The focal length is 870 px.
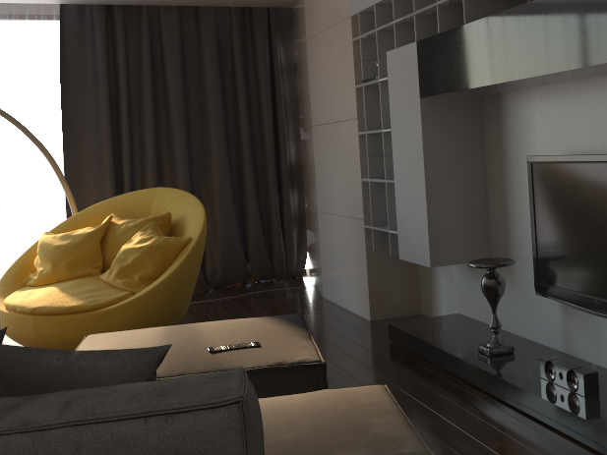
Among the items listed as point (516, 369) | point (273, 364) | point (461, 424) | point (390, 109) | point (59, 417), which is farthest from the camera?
point (390, 109)

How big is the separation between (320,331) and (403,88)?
1766 millimetres

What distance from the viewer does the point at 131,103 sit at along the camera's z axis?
7588 millimetres

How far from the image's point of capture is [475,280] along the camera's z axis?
17.0 feet

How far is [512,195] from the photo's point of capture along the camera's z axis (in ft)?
15.2

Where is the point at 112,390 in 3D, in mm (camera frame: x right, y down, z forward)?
(-422, 363, 2040)

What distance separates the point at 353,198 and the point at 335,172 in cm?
43

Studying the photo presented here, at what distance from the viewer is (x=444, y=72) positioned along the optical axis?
4437mm

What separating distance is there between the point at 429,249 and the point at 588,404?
1606 millimetres

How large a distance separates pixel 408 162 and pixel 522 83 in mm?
1219

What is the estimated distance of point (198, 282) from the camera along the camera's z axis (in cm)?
792

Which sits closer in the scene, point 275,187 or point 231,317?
point 231,317

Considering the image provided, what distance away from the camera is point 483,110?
487cm

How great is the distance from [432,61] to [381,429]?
260cm

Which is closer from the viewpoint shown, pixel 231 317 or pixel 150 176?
pixel 231 317

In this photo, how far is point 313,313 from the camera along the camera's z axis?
645cm

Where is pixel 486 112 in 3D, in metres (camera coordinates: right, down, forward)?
(1.04, -0.66, 4.83)

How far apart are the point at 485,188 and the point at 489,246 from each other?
1.12ft

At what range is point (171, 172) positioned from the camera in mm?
7738

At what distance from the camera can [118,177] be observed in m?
7.62

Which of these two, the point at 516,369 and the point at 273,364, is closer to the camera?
the point at 273,364

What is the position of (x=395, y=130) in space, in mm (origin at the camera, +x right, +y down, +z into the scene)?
(560, -589, 5195)

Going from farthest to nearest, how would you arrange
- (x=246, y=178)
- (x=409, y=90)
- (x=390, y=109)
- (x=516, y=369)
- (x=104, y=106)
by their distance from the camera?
1. (x=246, y=178)
2. (x=104, y=106)
3. (x=390, y=109)
4. (x=409, y=90)
5. (x=516, y=369)
